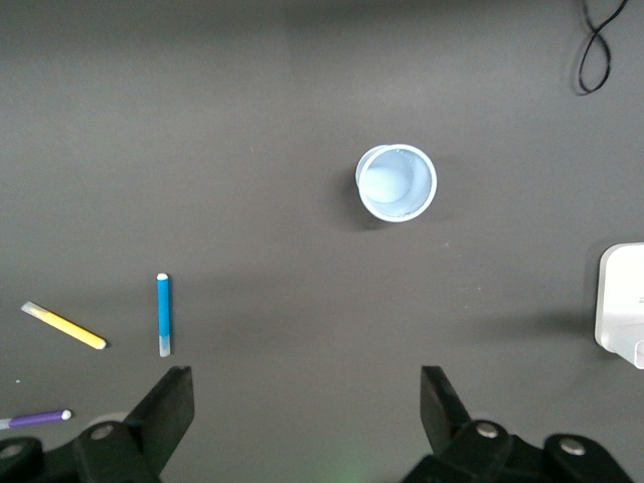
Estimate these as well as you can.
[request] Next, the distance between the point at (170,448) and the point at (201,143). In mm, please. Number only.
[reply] 473
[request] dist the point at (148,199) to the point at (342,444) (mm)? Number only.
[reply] 497
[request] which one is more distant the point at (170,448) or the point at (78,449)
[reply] point at (170,448)
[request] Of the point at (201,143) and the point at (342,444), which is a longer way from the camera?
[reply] point at (342,444)
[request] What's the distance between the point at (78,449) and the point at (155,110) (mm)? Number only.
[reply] 519
